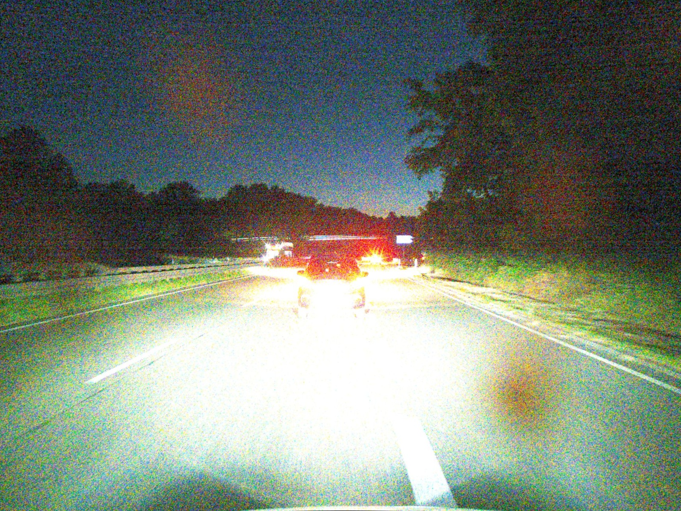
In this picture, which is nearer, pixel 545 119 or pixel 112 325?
pixel 112 325

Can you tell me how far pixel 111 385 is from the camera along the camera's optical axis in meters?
8.04

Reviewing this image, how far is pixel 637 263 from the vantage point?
18.7 m

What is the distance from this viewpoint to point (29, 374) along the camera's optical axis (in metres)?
8.65

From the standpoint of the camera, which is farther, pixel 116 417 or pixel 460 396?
pixel 460 396

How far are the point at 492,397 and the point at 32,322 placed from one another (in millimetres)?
11305

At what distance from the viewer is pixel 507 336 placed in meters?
13.4

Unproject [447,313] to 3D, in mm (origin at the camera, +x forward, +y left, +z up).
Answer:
(18717, -2902, -1494)

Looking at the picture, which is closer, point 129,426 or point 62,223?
point 129,426

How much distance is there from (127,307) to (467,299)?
1157 cm

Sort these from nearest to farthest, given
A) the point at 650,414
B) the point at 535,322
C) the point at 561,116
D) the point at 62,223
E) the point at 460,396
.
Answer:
the point at 650,414 < the point at 460,396 < the point at 535,322 < the point at 561,116 < the point at 62,223

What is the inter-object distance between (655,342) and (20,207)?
6604 centimetres

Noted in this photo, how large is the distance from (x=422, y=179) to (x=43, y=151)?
136ft

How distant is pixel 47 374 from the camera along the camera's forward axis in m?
8.79

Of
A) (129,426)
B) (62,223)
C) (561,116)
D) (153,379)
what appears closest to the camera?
(129,426)

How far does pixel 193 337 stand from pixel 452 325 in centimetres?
595

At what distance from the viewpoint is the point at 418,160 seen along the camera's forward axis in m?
49.0

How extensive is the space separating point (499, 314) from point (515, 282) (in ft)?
34.4

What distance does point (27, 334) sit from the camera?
42.2ft

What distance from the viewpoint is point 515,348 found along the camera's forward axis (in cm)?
1166

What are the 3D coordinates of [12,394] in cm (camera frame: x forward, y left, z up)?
(749, 356, -144)

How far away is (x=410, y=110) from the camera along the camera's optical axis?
1930 inches

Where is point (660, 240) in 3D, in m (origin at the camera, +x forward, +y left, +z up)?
(17.94, -8.37, 0.38)
